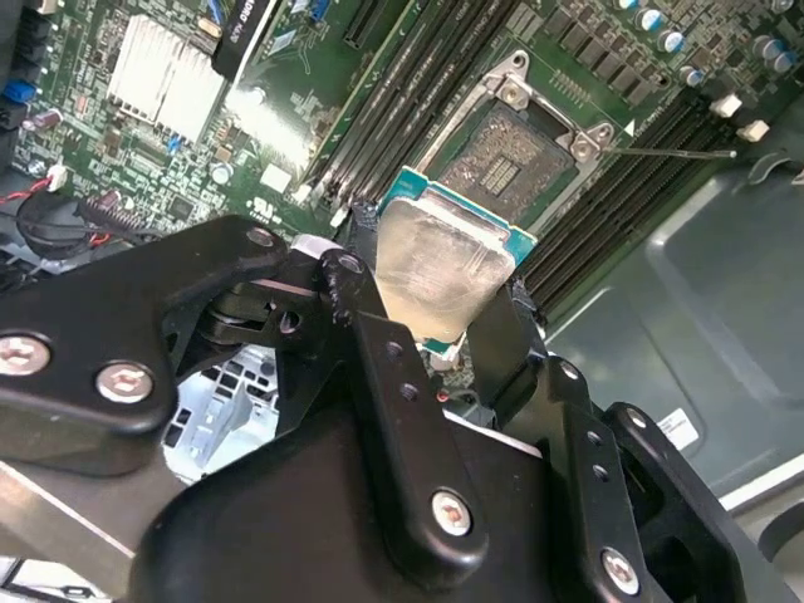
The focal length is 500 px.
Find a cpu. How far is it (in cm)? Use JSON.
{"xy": [434, 251], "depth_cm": 14.3}
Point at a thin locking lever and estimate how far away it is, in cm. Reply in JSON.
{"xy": [679, 153], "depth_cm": 24.7}
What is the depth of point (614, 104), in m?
0.237
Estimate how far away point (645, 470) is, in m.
0.101
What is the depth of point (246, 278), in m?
0.095
